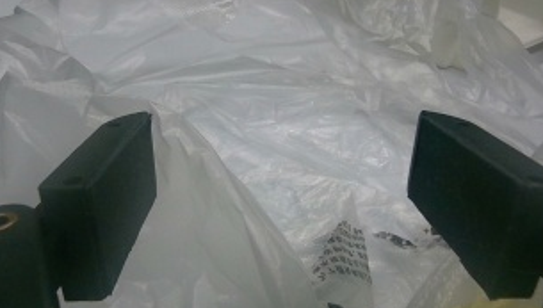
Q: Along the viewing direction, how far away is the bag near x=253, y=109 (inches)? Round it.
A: 10 in
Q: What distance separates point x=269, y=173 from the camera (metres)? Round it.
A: 0.22 m
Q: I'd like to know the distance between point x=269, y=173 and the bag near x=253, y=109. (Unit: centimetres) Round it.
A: 6 cm
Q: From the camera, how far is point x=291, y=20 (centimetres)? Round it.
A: 28 cm
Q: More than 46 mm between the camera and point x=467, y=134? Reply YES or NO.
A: YES
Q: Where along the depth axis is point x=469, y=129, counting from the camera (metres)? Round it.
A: 0.09 m
